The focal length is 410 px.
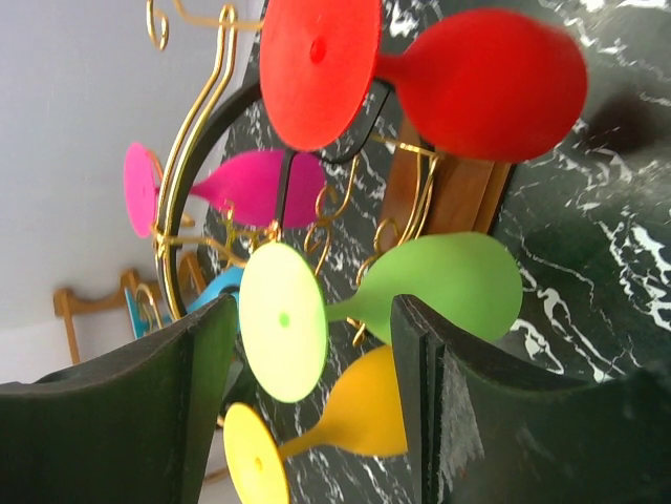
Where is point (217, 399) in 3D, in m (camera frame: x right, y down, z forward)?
(-0.036, 0.044, 0.126)

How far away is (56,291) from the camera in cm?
90.9

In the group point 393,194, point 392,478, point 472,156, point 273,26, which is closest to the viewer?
point 273,26

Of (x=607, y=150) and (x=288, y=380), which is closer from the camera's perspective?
(x=288, y=380)

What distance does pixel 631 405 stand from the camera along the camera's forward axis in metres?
0.04

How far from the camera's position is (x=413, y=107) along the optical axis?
0.682ft

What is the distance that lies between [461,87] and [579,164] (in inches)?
7.55

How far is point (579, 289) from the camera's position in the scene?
0.34 m

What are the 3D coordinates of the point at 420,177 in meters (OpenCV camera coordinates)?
(0.085, -0.078, 0.415)

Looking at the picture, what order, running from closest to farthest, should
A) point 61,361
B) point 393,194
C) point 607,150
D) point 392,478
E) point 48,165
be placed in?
point 607,150
point 393,194
point 392,478
point 48,165
point 61,361

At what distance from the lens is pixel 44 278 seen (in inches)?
34.17

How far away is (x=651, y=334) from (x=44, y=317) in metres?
1.12

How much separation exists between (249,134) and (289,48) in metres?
0.59

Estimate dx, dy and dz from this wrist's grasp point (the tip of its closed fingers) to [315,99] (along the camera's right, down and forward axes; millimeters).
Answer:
(0, -77, 10)

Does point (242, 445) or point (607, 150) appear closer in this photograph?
point (242, 445)

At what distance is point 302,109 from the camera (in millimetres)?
165

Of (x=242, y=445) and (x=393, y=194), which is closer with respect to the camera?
(x=242, y=445)

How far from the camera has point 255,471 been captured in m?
0.24

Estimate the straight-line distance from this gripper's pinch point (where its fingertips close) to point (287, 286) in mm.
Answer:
43

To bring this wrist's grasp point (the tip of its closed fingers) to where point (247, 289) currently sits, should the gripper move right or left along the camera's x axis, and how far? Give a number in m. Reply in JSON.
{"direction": "left", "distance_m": 0.038}

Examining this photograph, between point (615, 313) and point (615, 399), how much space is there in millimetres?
343

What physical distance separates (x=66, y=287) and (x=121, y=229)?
0.20 metres

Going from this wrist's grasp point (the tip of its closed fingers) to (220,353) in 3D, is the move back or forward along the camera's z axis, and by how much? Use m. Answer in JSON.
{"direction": "back", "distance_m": 0.019}

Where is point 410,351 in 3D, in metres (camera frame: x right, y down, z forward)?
(0.022, 0.028, 0.123)

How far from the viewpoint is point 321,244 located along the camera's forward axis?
60.6 cm

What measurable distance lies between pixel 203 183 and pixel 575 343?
0.35m

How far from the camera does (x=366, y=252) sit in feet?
1.76
